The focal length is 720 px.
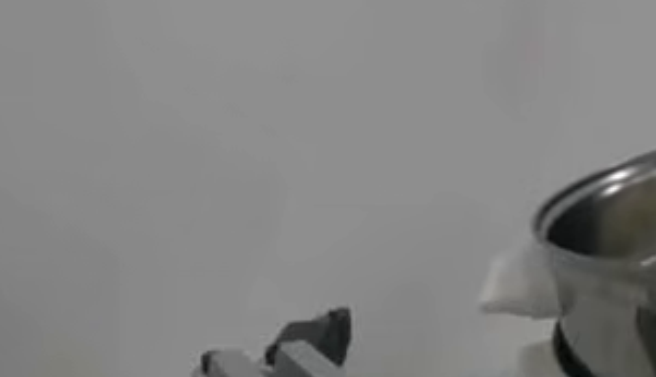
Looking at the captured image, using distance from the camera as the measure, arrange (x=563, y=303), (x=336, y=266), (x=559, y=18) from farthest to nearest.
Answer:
(x=336, y=266), (x=559, y=18), (x=563, y=303)

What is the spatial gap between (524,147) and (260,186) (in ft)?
0.84

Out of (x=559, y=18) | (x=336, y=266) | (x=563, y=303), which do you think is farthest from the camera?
(x=336, y=266)

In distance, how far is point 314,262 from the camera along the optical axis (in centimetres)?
71.5

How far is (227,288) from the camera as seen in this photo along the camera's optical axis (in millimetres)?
731

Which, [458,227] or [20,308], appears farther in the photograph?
[20,308]

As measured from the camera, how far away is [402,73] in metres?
0.67

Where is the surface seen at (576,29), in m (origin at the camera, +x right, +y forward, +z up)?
(0.234, 0.642, 0.150)

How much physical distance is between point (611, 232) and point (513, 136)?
0.24 meters

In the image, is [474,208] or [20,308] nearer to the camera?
[474,208]

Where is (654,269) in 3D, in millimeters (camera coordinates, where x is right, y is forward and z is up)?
(127, 264, -32)

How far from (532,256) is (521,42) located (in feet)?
1.08

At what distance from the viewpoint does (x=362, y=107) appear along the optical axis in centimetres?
68.3

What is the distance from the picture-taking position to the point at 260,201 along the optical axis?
0.71 m

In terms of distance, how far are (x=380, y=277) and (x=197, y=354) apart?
0.643 ft

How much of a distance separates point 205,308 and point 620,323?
510mm

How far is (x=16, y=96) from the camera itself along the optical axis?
2.386 feet

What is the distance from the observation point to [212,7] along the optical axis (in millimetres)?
687

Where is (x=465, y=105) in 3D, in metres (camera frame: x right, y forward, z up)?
(0.131, 0.669, 0.079)

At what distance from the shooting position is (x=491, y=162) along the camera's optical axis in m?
0.67

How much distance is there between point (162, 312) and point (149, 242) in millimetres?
70

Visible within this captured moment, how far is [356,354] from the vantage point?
72.4 centimetres
